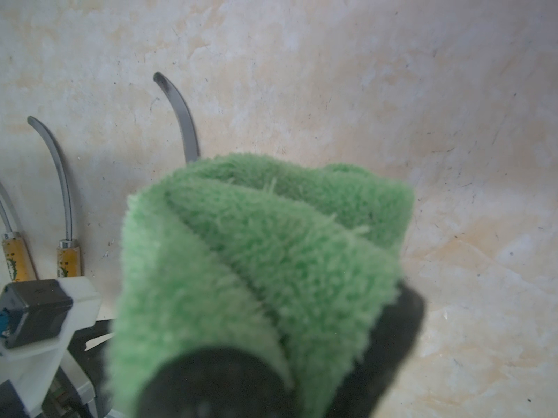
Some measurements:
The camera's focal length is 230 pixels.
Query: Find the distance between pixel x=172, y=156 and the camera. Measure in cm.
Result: Pixel x=172, y=156 sits about 26.2 cm away.
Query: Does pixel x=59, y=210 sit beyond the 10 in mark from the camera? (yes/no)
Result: yes
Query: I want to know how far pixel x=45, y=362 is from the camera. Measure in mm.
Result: Its depth is about 177 mm.
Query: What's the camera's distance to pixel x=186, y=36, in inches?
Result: Looks like 9.5 in.
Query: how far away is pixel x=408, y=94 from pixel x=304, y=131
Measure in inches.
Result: 3.3 in
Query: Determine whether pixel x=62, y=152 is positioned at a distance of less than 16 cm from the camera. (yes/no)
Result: no
